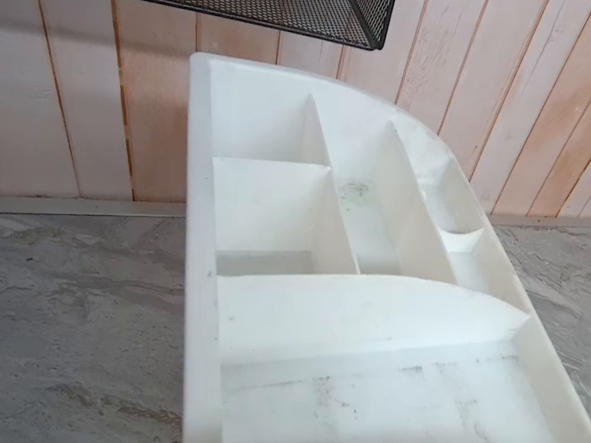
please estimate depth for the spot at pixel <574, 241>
24.0 inches
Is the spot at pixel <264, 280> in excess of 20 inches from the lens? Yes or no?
no
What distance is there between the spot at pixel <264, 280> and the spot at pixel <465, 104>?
18.0 inches
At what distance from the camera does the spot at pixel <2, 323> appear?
17.1 inches
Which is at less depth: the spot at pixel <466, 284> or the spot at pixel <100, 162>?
the spot at pixel <466, 284>
